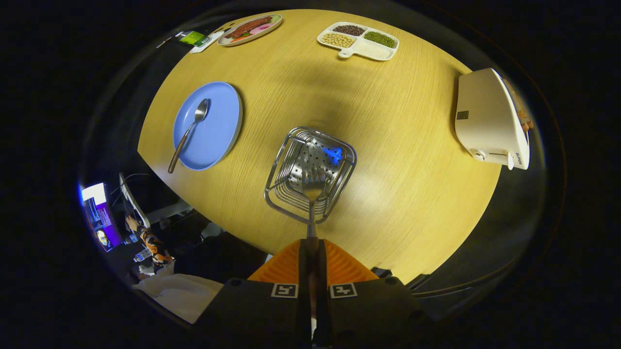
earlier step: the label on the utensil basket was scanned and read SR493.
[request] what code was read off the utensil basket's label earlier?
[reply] it was SR493
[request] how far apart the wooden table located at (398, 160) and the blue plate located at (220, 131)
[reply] 32.8 centimeters.
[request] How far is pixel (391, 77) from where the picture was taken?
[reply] 20.7 centimeters.
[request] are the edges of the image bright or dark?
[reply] dark
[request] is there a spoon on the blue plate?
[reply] yes
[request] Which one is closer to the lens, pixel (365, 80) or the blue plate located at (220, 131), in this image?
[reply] Pixel (365, 80).
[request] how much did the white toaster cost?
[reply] can't tell from the photo
